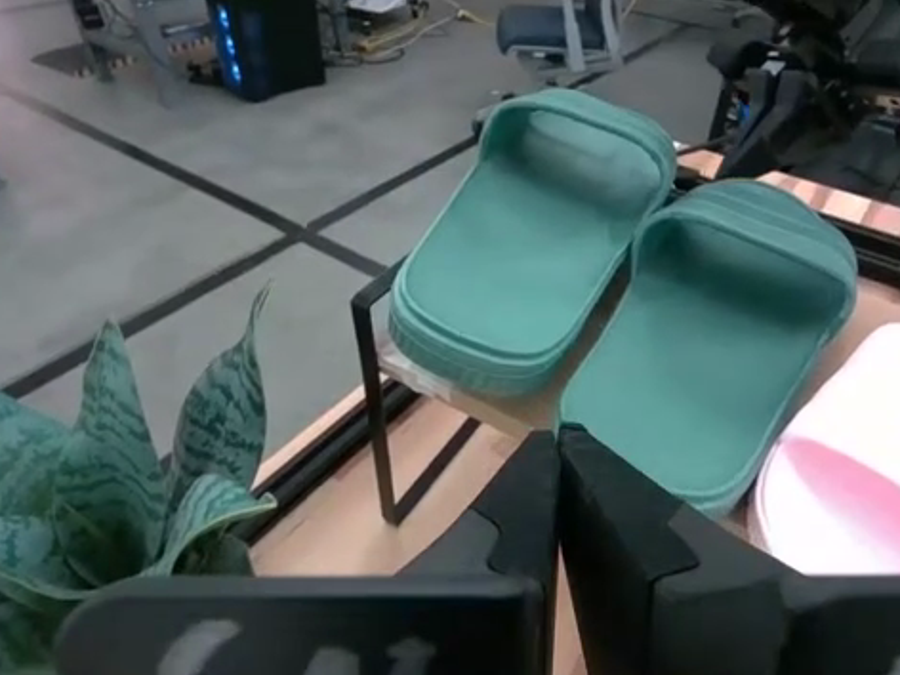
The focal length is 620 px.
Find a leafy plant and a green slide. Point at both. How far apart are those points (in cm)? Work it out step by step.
Leafy plant: pixel (60, 515), depth ≈ 21.5 cm
Green slide: pixel (738, 304), depth ≈ 29.0 cm
Difference in the image plane ≈ 27.9 cm
Depth difference = 29.0 − 21.5 = 7.5 cm
Distance = √(difference in the image plane² + depth difference²) = √(27.9² + 7.5²) = 28.9 cm
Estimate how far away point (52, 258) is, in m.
2.057
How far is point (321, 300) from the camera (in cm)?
195.2
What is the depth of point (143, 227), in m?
2.226
